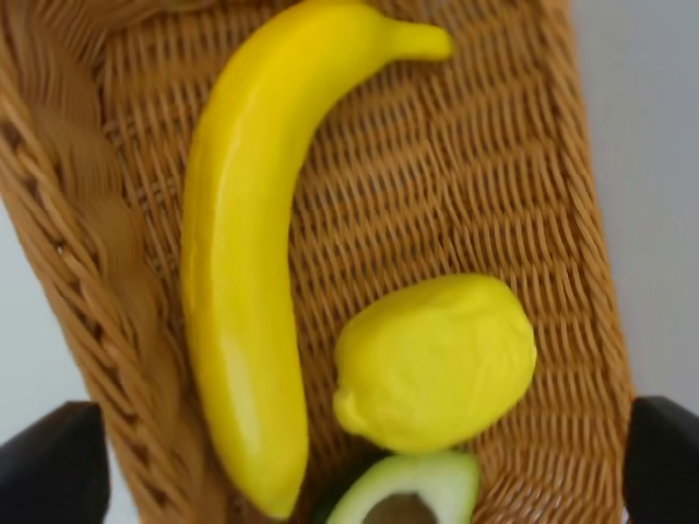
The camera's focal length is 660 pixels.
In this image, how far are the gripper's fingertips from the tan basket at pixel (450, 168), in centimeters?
18
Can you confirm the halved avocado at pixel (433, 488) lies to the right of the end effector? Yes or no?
Yes.
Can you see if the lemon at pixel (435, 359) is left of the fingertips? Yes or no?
No.
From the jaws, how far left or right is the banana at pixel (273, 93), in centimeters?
left: 3
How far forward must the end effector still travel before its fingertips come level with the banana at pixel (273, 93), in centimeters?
11
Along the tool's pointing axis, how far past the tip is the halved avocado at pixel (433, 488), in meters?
0.10
